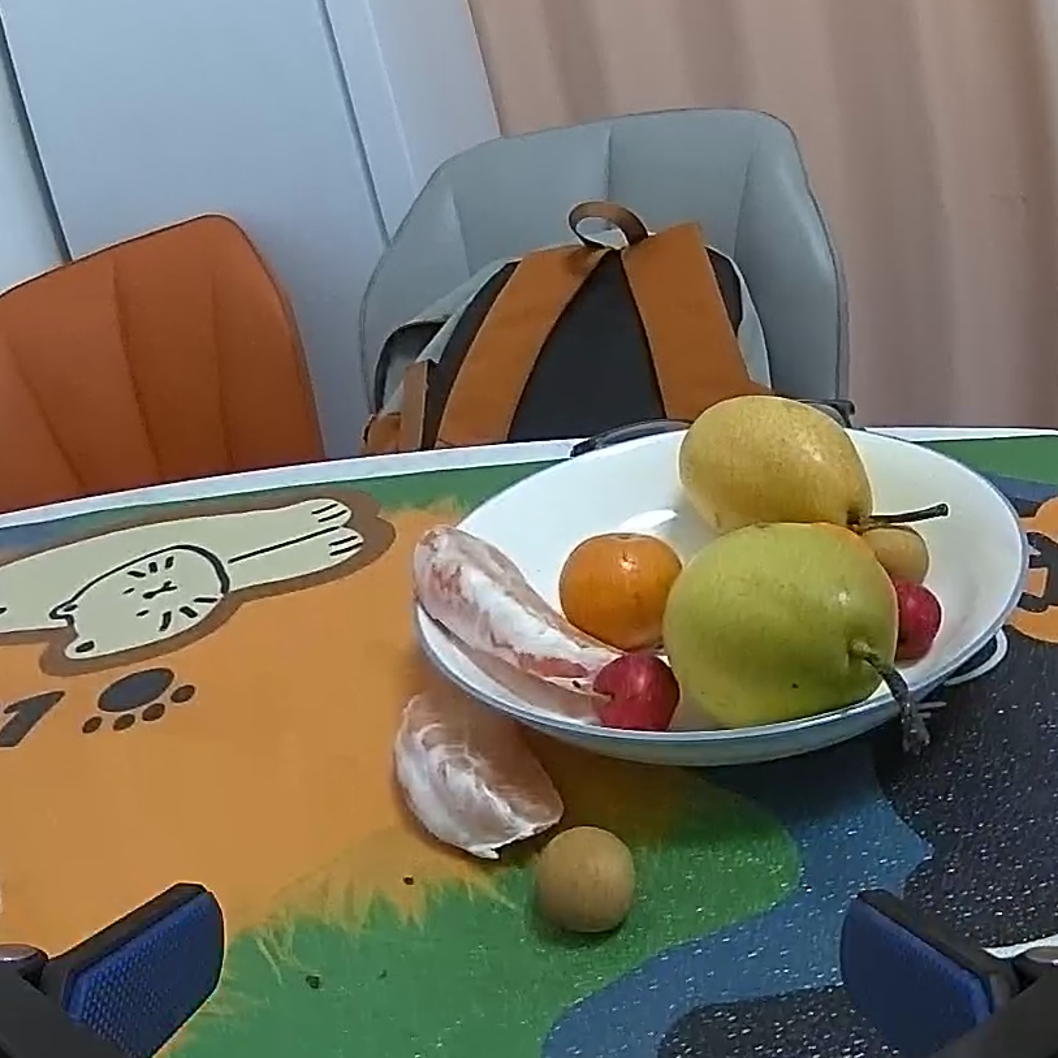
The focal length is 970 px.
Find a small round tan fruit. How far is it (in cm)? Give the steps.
Position in the image: (588, 868)
Edges: (584, 827), (584, 933)
Size in pixels = 933 - 827 = 106 px
Physical size: about 2.7 cm
Depth = focal length * physical size / size in pixels = 970 * 2.7 / 106 = 24.7 cm
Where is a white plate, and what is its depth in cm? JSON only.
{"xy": [625, 486], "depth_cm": 39.3}
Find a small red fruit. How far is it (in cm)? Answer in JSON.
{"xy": [639, 686], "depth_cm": 27.8}
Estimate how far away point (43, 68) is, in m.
1.019
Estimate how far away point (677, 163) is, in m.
0.792
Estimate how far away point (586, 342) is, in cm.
75.2
